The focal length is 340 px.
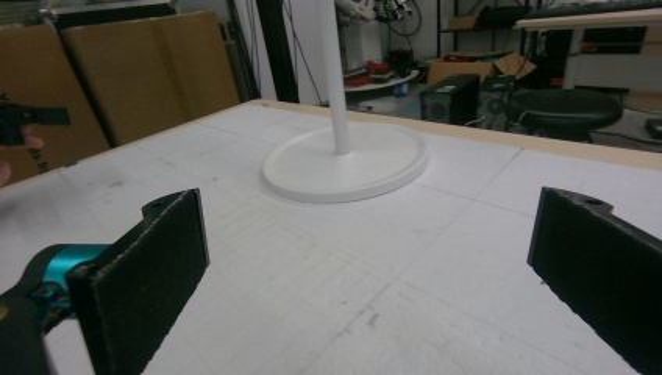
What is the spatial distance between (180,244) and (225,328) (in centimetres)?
17.1

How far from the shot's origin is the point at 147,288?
0.066m

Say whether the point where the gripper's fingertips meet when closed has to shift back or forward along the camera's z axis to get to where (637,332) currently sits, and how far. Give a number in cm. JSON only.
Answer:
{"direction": "back", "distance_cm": 4.8}

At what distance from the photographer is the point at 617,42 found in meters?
1.800

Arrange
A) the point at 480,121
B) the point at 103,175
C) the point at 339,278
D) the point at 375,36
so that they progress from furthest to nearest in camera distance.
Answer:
the point at 375,36
the point at 480,121
the point at 103,175
the point at 339,278

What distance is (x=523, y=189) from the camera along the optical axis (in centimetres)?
31.5

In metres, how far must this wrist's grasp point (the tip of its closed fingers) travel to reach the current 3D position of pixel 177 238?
0.056

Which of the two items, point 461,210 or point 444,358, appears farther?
point 461,210

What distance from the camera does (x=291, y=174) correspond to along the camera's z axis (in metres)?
0.396

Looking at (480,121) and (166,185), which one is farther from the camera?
(480,121)

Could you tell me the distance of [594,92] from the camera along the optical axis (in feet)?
3.534

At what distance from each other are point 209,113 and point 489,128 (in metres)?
1.580

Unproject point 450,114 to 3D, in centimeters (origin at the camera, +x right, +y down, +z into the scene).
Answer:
(58.5, -35.3, 165.8)

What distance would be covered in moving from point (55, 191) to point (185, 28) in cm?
164.9

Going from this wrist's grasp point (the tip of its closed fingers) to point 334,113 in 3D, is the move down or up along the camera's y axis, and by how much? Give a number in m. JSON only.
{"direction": "up", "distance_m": 0.094}

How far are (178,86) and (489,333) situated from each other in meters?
2.044

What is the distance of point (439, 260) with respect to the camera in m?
0.251

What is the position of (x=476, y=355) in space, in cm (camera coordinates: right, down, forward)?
(7.9, 9.1, 18.3)

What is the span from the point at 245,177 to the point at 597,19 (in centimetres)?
134.8

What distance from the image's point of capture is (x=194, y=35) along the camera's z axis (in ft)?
6.185

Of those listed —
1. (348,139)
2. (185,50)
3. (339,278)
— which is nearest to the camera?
(339,278)

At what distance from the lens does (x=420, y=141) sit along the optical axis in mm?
422

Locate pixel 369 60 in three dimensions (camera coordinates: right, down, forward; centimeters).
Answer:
(35.6, -117.3, 313.9)

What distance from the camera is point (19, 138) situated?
0.421 metres

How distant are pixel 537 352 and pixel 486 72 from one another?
7.957 feet

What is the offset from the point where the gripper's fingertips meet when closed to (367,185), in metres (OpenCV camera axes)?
(0.028, -0.008, 0.231)

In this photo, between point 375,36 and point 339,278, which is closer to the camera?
point 339,278
